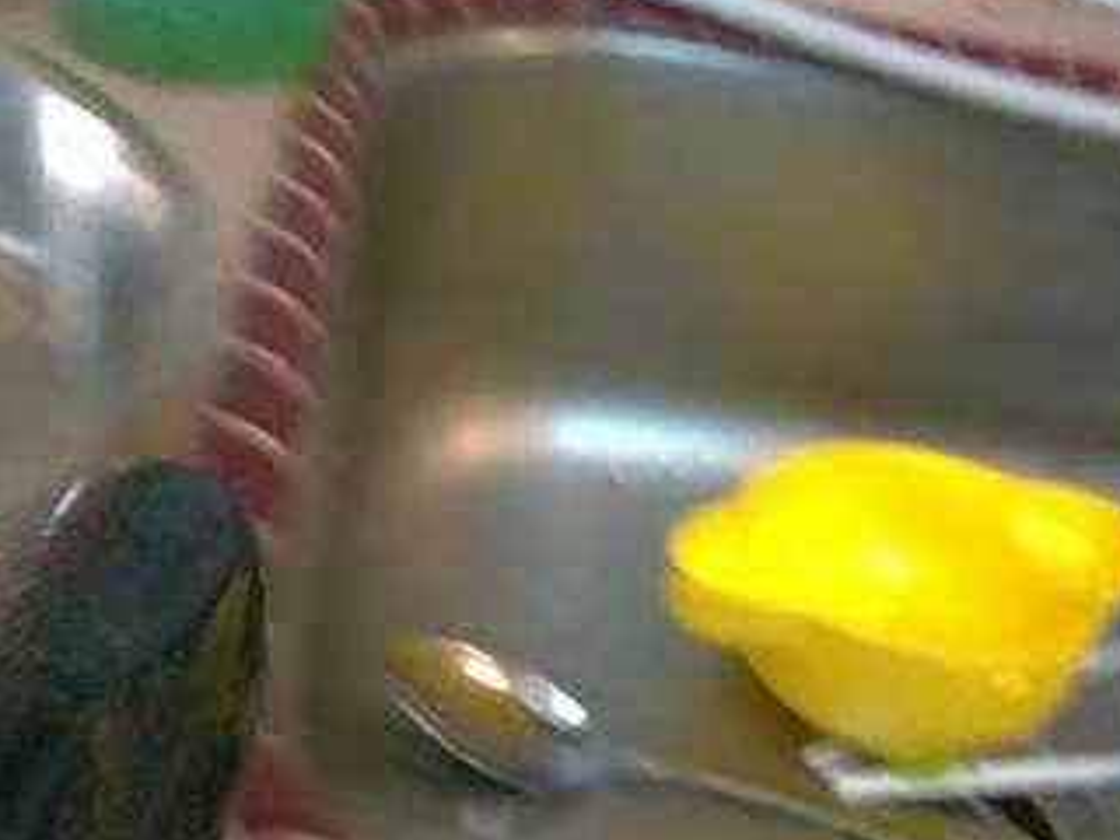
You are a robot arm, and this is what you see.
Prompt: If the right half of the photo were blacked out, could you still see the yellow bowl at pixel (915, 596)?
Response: no

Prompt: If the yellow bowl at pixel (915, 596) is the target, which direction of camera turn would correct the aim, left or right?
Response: right

